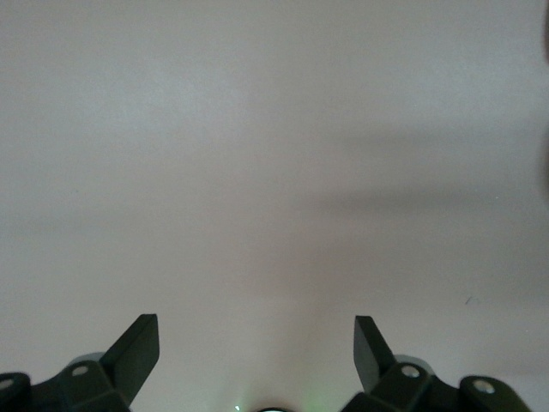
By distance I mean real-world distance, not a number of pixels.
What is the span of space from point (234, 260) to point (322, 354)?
26.6 centimetres

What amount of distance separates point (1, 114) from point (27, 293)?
33.8 centimetres

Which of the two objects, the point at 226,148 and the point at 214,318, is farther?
the point at 214,318

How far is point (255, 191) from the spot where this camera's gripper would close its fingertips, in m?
0.428

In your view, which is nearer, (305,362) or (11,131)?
(11,131)

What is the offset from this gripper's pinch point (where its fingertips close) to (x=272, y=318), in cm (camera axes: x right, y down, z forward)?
(0.1, 14.8, 48.2)

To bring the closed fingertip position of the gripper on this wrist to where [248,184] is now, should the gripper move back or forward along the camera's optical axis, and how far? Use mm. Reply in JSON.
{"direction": "forward", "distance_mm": 413}

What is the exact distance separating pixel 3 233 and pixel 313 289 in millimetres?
587

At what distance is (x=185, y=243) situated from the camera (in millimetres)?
609

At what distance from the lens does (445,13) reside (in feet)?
1.646

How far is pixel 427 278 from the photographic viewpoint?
2.030 ft

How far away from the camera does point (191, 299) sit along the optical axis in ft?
2.098

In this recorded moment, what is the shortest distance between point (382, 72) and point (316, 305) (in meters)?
0.426

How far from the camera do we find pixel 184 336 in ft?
2.173

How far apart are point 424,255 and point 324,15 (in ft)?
1.446

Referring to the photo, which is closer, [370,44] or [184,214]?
[370,44]

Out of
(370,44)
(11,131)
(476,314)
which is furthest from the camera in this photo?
(476,314)

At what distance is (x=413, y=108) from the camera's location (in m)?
0.539

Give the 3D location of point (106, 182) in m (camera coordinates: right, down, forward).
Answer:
(-0.300, -0.048, 0.583)

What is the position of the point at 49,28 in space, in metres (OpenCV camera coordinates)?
(-0.359, -0.285, 0.520)

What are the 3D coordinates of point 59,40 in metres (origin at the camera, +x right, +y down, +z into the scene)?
(-0.346, -0.268, 0.524)

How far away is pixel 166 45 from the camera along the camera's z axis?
522 millimetres

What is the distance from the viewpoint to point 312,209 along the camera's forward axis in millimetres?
587

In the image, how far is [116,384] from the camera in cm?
11.6

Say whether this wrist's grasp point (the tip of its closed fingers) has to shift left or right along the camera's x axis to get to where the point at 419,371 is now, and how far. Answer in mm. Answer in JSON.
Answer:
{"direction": "right", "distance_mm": 55}

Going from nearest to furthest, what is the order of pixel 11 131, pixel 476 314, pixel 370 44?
1. pixel 370 44
2. pixel 11 131
3. pixel 476 314

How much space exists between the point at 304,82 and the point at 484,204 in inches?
14.87
